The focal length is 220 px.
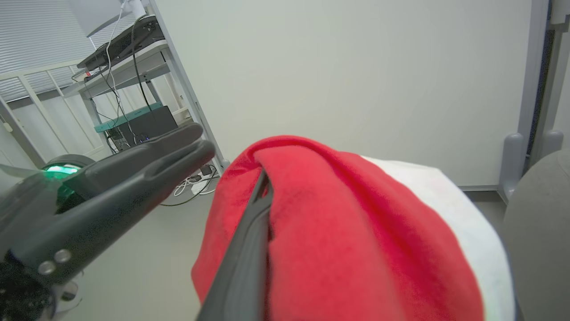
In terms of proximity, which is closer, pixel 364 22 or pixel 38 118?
pixel 364 22

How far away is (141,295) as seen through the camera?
2.469 feet

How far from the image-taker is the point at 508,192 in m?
0.579

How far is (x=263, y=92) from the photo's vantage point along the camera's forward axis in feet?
2.421

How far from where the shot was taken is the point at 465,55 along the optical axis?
49.4 cm

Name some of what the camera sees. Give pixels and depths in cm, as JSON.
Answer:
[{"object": "metal rack", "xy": [130, 67], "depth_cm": 97.2}]

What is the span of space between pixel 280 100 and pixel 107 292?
3.235 ft

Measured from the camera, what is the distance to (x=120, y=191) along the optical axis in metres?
0.081

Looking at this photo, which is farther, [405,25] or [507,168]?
[507,168]

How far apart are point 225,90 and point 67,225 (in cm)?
78.1

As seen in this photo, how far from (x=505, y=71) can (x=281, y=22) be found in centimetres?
56.7

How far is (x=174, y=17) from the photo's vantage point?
71.8 centimetres

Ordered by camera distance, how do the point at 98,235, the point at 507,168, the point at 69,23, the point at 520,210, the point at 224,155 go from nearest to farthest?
the point at 98,235
the point at 520,210
the point at 507,168
the point at 224,155
the point at 69,23

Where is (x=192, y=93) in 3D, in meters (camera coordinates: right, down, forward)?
(-0.355, -0.258, 0.855)

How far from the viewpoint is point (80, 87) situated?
1.271 m

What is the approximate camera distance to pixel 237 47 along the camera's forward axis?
0.691 metres

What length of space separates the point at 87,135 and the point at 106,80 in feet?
5.746

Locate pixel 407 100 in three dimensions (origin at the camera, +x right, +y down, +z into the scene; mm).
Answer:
(343, -161, 592)
